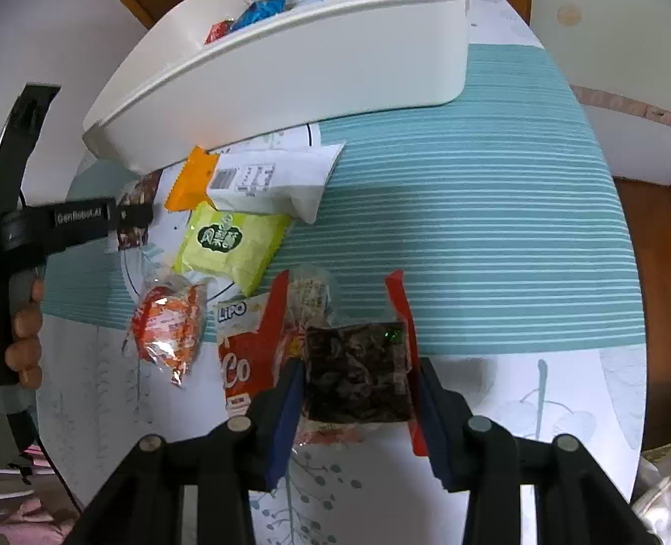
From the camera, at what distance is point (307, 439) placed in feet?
0.410

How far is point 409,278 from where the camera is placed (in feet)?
0.472

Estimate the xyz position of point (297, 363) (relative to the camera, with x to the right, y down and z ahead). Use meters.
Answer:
(-0.014, 0.033, 0.107)

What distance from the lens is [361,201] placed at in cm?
16.4

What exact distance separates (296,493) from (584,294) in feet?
0.586

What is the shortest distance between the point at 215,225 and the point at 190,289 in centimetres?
4.1

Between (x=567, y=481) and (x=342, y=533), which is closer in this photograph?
(x=567, y=481)

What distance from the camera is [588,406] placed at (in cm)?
9.7

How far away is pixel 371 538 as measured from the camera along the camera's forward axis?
11.1cm

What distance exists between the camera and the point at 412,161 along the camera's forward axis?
0.530 feet

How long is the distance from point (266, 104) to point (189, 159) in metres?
0.078

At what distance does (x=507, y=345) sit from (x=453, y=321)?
0.028 m

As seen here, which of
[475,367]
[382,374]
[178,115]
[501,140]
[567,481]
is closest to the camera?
[567,481]

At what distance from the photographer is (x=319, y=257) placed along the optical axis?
162mm

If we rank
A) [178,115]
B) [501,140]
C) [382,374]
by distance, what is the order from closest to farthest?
1. [382,374]
2. [501,140]
3. [178,115]

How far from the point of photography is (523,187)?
137 millimetres

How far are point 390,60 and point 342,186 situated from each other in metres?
0.078

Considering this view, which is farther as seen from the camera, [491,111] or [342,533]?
[491,111]

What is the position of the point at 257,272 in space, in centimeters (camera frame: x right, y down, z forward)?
(-4.3, 0.0, 16.3)

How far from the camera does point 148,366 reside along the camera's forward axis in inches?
7.29

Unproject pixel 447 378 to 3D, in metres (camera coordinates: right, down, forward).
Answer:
(0.050, 0.048, 0.125)

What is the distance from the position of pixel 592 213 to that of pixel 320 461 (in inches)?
7.64

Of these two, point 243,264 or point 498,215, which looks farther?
point 243,264
